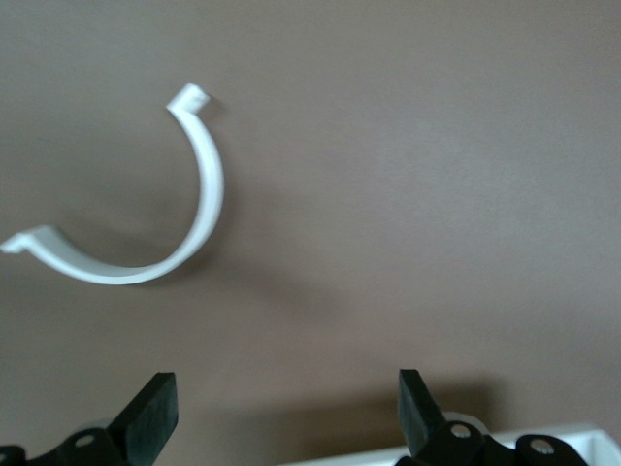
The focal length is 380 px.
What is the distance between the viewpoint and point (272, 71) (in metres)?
0.287

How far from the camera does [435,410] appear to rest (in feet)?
0.383

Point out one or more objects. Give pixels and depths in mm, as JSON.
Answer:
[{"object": "white curved clip", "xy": [207, 207], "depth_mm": 287}]

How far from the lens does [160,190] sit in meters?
0.301

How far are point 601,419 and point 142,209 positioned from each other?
17.52 inches

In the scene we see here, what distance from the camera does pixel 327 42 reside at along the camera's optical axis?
0.284 meters

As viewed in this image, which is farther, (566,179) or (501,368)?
(501,368)

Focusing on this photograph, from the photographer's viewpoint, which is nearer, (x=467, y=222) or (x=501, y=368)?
(x=467, y=222)

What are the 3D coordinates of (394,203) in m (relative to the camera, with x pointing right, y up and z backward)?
(0.066, 0.027, -0.306)

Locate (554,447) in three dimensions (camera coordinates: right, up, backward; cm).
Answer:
(6.0, -5.2, -9.3)

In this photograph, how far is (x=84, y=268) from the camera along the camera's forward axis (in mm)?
296

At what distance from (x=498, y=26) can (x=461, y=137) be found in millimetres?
85

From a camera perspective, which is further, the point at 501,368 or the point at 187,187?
the point at 501,368

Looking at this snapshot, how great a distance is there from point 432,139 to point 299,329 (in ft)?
0.627

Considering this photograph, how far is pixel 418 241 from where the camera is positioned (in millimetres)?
311

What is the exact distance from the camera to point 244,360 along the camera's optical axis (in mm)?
327

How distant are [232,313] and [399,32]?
0.853ft

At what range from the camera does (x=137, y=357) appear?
0.325 m
